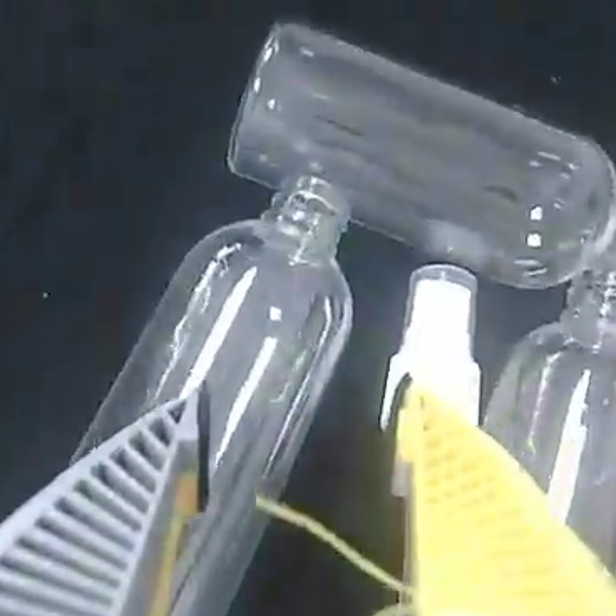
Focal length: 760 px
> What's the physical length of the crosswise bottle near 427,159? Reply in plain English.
Roughly 9.4 cm at its longest.
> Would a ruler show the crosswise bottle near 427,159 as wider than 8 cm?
No
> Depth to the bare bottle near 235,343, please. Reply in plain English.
I'd say 15.9 cm.
